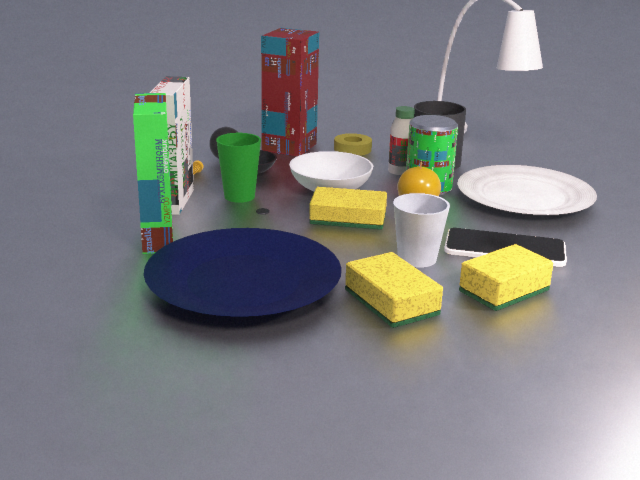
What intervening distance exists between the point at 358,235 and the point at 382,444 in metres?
0.458

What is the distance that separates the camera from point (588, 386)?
0.880 metres

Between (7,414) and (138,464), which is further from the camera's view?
(7,414)

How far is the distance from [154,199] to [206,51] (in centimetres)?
119.1

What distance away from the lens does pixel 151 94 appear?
1.137m

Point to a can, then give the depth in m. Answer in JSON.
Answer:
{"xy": [433, 147], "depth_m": 1.307}

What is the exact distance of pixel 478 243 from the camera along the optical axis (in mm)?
1169

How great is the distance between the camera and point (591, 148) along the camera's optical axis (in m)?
1.576

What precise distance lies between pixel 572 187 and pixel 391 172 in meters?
0.288

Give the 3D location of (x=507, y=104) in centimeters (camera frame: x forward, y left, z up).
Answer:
(182.9, -39.5, 28.5)

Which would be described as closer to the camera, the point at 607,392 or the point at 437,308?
the point at 607,392

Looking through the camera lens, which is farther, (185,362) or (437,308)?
(437,308)

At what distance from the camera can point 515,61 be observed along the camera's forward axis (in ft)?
4.546

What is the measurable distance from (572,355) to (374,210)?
37.8 centimetres

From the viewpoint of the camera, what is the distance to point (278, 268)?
1096 mm

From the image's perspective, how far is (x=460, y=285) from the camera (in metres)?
1.055

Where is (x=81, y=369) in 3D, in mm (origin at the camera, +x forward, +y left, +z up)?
(886, 243, -132)

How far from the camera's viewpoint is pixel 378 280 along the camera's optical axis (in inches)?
39.37
